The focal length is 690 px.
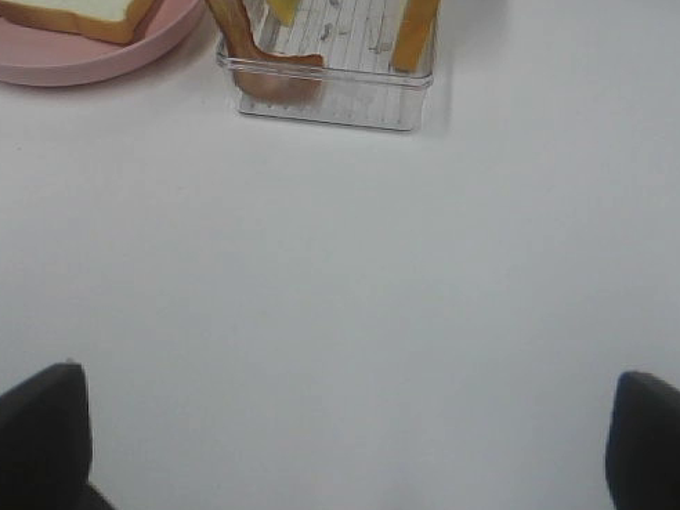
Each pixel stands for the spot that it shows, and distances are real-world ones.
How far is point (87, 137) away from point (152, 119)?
41 millimetres

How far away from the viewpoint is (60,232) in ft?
1.31

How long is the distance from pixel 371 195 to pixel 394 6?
18.2 centimetres

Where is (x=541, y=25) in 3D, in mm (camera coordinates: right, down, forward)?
(148, -169, 505)

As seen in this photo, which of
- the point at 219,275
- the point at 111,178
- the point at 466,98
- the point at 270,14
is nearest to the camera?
the point at 219,275

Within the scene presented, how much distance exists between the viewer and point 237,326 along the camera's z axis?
36.6 cm

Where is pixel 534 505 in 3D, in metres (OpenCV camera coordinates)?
(0.089, 0.114, 0.318)

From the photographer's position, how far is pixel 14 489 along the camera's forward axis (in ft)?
0.32

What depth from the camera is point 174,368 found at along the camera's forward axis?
35.4 centimetres

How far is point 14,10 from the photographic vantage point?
0.47m

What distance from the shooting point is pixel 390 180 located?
0.42 m

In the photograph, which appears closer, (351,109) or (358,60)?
(351,109)

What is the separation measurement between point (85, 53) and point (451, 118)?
0.827 ft

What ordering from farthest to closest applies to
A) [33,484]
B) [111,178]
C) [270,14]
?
[270,14], [111,178], [33,484]

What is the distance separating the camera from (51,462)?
106 millimetres

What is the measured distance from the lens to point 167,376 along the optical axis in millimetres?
351

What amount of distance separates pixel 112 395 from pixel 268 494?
92 mm

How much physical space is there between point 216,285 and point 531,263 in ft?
0.58

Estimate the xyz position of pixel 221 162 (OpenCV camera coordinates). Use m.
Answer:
(-0.073, -0.058, 0.429)

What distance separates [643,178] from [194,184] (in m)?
0.28

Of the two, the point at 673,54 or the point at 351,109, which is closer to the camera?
the point at 351,109

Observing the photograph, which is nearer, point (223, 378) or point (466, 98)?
point (223, 378)

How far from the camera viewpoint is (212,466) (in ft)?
1.07
